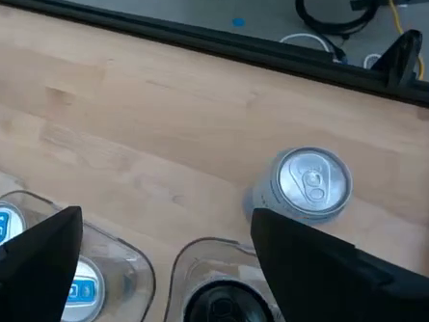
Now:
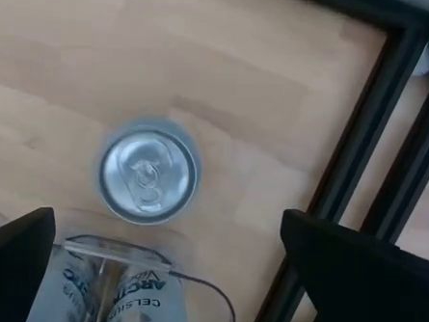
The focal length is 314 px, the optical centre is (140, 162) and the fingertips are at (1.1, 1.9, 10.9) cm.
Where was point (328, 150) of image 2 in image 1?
out of view
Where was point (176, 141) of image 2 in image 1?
[329, 154]
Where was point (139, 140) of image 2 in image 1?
[301, 154]
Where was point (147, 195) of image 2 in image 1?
[315, 193]
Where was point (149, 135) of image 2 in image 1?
[309, 151]
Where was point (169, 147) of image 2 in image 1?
[325, 159]
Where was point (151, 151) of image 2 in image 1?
[313, 161]
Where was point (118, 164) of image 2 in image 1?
[289, 170]
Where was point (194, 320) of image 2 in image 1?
out of view
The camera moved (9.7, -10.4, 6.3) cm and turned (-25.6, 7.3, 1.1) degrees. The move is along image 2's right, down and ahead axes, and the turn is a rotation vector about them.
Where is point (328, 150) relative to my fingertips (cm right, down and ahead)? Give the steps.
Same point in image 1: out of view, so can't triangulate
Depth by eye ~ 28.8 cm
Right of the camera ~ 17.4 cm
Down from the camera ~ -1.1 cm
Offset = (right, down, depth) - fingertips = (17.4, -1.1, 28.8) - (1.1, 1.9, 10.9) = (16.3, -3.0, 17.9) cm
Between the fingers? no
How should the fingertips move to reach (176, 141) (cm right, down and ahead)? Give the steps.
Same point in image 1: (329, 154)
Lens distortion: small
Without the rotation = (329, 154) rotated by (25.6, -7.3, -1.1) degrees = (295, 4)
Parallax in y = 4 - 141 = -137 px
Pixels from centre = 4 - 162 = -158 px
Depth = (focal length * move down - pixels from centre * move ahead) / parallax = (314 * (-10.4) - (-158) * 6.3) / (-137) = (-3265.6 - (-995.4)) / (-137) = -2270.2 / (-137) = 16.6 cm
Right of the camera = (x - centre x) * depth / focal length = (176 - 140) * 16.6 / 314 = 1.9 cm
Down from the camera = (y - centre y) * depth / focal length = (141 - 162) * 16.6 / 314 = -1.1 cm
Offset = (right, down, depth) - fingertips = (1.9, -1.1, 16.6) - (1.1, 1.9, 10.9) = (0.8, -3.0, 5.7) cm
Between the fingers? no
